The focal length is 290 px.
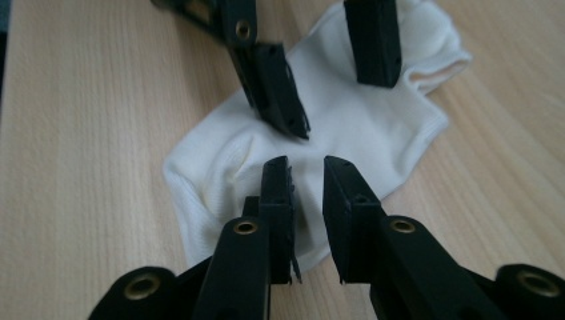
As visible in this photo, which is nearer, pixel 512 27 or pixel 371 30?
pixel 371 30

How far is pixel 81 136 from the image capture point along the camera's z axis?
0.125m

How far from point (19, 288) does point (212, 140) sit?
8.4 centimetres

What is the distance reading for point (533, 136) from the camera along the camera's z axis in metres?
0.156

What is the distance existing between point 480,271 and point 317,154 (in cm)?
8.7

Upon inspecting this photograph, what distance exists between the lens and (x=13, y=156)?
11.8cm

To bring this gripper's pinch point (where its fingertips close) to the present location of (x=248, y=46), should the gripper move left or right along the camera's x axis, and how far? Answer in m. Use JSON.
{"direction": "left", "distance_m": 0.020}

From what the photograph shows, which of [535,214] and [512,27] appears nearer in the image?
[535,214]

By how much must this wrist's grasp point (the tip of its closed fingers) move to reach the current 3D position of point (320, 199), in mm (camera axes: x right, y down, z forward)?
(5, 8, -9)

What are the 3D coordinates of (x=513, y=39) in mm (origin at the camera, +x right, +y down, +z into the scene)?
(151, -78, 187)

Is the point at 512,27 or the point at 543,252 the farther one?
the point at 512,27

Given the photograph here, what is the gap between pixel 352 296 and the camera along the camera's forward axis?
112mm

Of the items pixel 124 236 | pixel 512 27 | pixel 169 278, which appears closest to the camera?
pixel 169 278

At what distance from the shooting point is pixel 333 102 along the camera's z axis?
136 mm

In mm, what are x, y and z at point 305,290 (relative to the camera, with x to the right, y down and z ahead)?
(9, 50, 111)

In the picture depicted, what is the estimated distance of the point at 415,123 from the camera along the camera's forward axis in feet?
0.400

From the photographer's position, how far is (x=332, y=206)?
0.081 metres

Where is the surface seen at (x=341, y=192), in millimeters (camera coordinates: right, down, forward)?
(15, 8, 73)

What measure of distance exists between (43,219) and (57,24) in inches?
4.03

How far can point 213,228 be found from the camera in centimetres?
8.8

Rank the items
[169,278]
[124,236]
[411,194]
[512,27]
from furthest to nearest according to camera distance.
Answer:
[512,27]
[411,194]
[124,236]
[169,278]

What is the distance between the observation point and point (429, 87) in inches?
5.71

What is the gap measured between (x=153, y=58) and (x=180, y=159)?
0.077m

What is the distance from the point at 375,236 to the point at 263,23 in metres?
0.141

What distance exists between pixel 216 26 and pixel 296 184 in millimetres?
60

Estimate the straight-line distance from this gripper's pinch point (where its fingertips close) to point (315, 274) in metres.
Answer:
0.039

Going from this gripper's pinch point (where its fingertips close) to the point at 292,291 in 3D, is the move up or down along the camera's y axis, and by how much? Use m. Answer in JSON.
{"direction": "down", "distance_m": 0.044}
